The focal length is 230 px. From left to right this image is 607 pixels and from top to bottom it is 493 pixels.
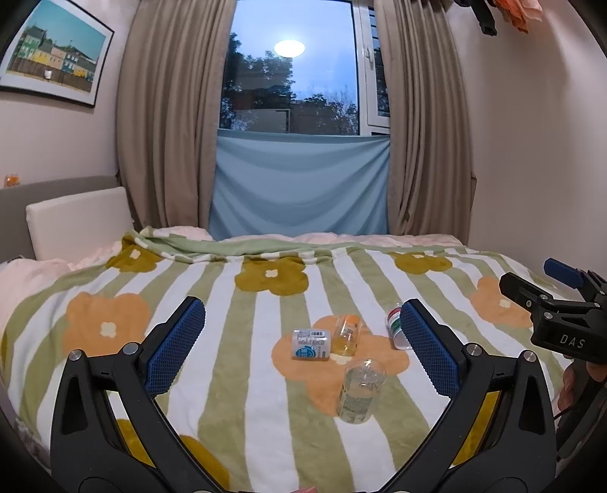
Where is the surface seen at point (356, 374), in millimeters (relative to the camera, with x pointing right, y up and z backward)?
(76, -198, -282)

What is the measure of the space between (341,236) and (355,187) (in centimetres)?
41.7

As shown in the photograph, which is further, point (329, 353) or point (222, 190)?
point (222, 190)

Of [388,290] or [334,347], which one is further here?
[388,290]

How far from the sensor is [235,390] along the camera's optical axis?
331mm

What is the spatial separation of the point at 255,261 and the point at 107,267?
56.9 cm

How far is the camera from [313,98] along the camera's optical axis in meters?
1.27

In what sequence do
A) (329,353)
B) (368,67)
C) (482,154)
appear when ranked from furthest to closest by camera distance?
(368,67) → (482,154) → (329,353)

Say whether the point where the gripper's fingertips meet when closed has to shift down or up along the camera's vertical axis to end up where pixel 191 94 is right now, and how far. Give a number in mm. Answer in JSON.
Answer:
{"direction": "up", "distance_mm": 736}

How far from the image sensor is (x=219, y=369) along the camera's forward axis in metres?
0.38

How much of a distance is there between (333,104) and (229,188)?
0.82 m

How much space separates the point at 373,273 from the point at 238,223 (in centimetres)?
86.5

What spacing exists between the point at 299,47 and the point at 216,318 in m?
1.56

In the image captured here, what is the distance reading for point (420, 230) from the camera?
4.362 feet

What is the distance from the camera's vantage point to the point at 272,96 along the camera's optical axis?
1230 mm

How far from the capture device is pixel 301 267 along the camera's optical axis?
0.81 meters

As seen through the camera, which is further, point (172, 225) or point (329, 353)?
point (172, 225)

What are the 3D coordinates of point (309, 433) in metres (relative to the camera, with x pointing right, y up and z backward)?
(0.010, -0.301, -0.257)

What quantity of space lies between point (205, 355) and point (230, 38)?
5.529 feet

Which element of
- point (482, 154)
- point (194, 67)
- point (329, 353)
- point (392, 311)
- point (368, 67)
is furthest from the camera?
point (368, 67)

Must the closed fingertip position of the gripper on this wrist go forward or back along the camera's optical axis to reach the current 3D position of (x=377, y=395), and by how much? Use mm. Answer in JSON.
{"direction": "forward", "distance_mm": 135}

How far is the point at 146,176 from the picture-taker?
1014 millimetres

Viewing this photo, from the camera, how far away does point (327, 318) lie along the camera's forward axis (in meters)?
0.57

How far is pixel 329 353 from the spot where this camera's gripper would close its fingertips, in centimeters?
35.5

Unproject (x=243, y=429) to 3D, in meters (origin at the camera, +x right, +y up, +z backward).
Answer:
(-0.089, -0.292, -0.249)

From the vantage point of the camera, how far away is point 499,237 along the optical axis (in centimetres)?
99.7

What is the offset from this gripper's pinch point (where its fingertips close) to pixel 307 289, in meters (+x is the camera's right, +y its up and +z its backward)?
(0.013, -0.136, -0.573)
